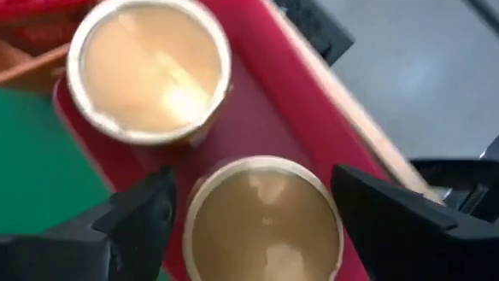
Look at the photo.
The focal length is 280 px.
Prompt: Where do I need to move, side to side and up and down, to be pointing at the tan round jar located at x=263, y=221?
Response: 0.0 centimetres to the right; 0.7 centimetres down

